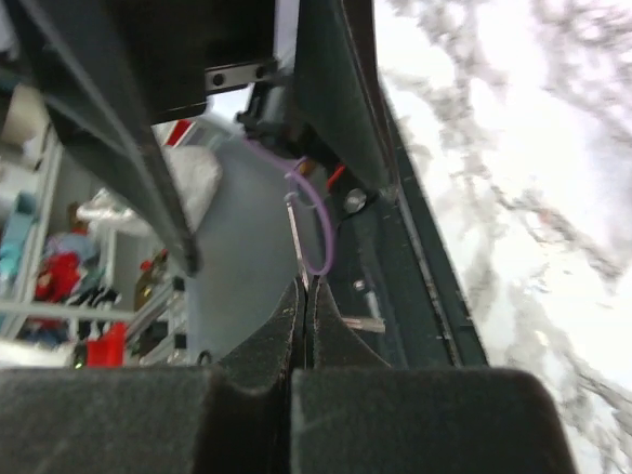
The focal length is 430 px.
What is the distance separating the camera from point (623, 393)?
0.274 meters

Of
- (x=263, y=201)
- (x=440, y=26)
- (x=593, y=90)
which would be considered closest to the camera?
(x=593, y=90)

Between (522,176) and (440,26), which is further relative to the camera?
(440,26)

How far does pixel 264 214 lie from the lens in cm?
66.8

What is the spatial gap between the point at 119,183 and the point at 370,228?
14.32 inches

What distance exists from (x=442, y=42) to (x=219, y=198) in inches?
19.34

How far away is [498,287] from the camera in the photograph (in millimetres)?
356

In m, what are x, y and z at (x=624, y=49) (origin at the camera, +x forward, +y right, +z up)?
(0.316, 0.239, 0.145)

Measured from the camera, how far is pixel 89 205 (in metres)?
0.765

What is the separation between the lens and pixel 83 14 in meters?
0.109

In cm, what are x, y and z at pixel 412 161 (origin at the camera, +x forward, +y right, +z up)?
(46.1, 10.6, 8.2)

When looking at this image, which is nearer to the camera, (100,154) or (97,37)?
(97,37)

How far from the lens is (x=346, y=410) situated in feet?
0.104

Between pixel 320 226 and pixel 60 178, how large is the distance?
7.834ft

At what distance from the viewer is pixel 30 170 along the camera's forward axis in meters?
2.203

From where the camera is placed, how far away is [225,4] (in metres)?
0.160

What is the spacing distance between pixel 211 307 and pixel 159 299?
18.5cm

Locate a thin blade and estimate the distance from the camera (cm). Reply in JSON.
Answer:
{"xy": [298, 248], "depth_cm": 55.5}
